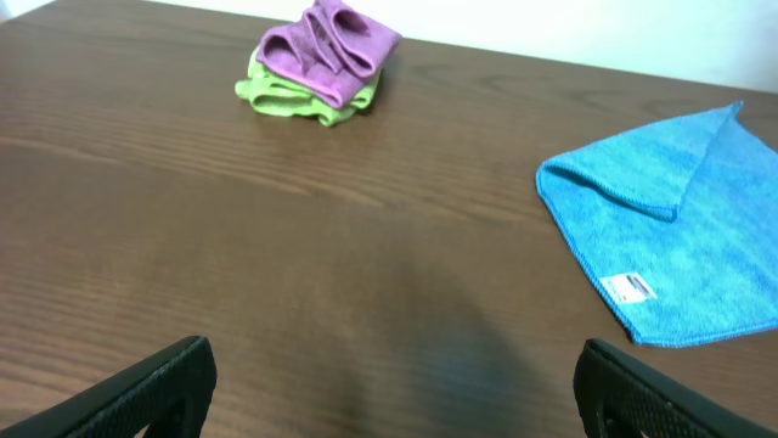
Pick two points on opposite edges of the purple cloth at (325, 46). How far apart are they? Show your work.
Actual size ≈ 8.7 cm
Edge pixels: (287, 24), (373, 74)
Size in pixels = sqrt((373 - 287)^2 + (74 - 24)^2) = 99 px
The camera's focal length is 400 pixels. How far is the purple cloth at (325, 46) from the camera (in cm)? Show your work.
Depth = focal length * actual size / size in pixels = 400 * 8.7 / 99 = 35.2 cm
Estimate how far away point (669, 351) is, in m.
0.25
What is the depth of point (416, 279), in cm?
27.4
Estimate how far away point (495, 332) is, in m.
0.25
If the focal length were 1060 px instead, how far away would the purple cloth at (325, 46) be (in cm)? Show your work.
Depth = focal length * actual size / size in pixels = 1060 * 8.7 / 99 = 93.2 cm
